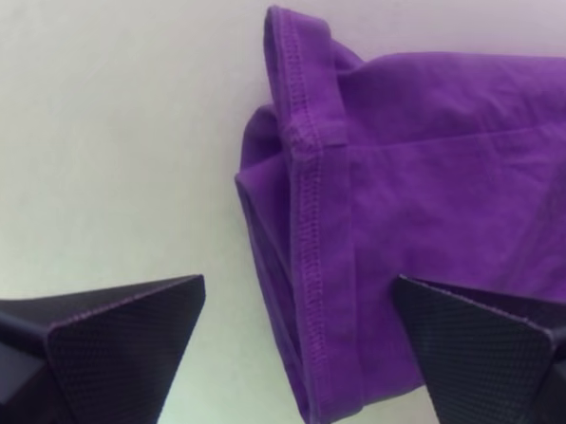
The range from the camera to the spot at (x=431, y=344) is 8.2 centimetres.
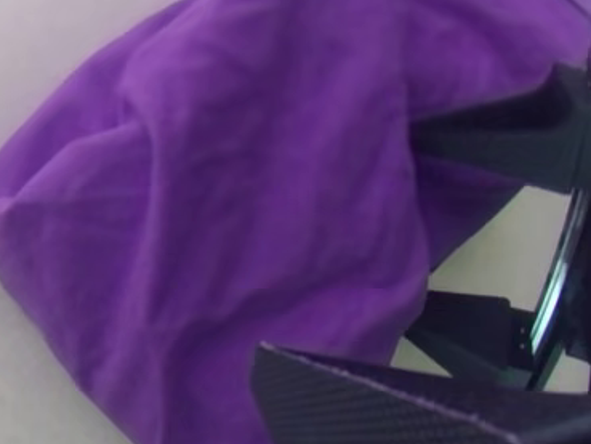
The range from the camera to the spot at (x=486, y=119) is 19.3 centimetres.
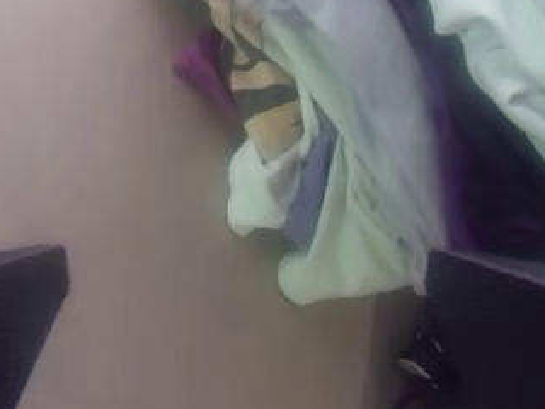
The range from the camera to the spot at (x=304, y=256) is 34.2 centimetres.
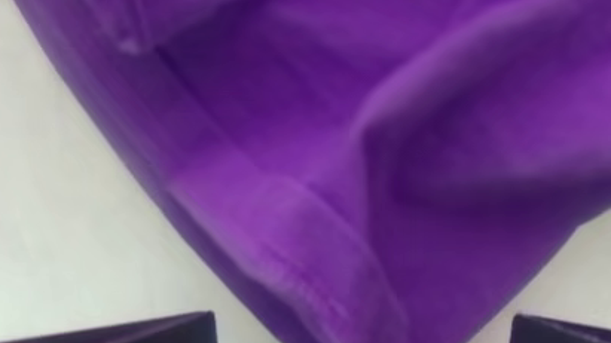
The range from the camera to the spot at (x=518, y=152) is 15.5 centimetres.
